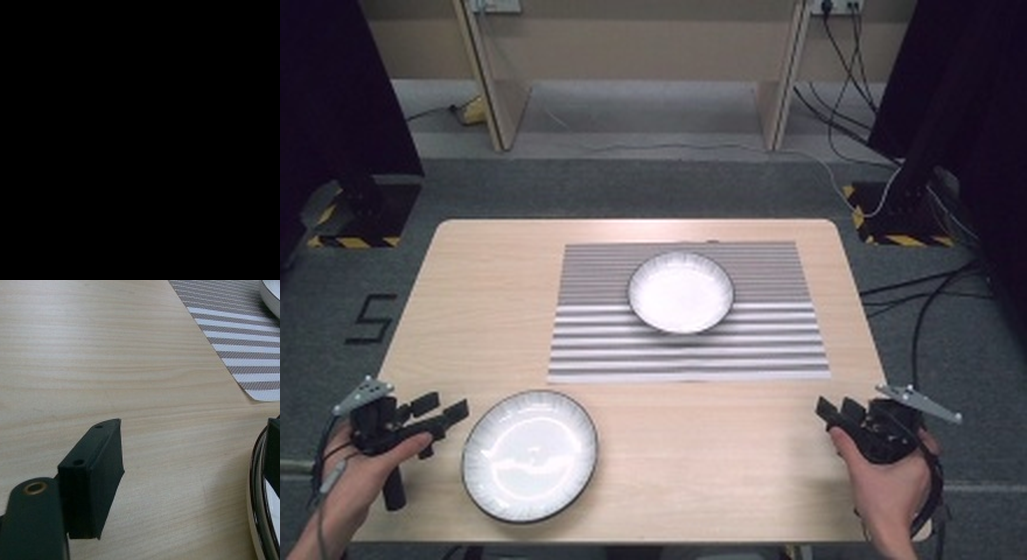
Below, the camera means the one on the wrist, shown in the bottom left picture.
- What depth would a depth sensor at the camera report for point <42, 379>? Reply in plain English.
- Estimated at 17.7 cm.
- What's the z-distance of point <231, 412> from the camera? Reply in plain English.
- Depth: 20.4 cm.
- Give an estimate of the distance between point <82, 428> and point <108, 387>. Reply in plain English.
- Close to 4.1 cm.
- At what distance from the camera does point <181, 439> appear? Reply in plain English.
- 17.4 cm or so.
